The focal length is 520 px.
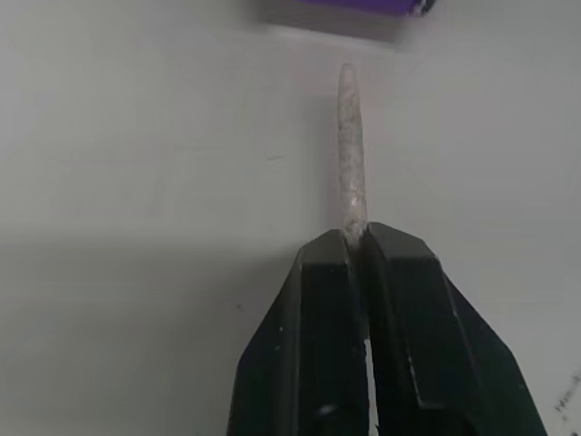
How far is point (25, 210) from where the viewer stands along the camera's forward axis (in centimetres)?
11.2

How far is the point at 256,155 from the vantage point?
115mm

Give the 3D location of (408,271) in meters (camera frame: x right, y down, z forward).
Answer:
(0.017, 0.007, 0.074)

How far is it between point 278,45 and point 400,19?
1.23 inches

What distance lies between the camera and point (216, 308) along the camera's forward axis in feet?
0.35

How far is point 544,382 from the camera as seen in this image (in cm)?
10.7

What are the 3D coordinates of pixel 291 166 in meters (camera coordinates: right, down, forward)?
(0.000, -0.011, 0.115)

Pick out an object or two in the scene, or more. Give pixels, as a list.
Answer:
- lace (348, 151)

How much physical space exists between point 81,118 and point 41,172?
0.01 meters

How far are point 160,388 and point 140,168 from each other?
46 millimetres

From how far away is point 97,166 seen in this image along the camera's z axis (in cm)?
11.4

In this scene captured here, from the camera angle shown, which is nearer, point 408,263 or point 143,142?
point 408,263

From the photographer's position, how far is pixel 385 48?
0.12m

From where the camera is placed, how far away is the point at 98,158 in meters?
0.12

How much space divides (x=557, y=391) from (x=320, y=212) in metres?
0.06

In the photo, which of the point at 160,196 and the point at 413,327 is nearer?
the point at 413,327

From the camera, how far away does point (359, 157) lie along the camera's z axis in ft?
0.35

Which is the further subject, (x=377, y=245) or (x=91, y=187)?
(x=91, y=187)
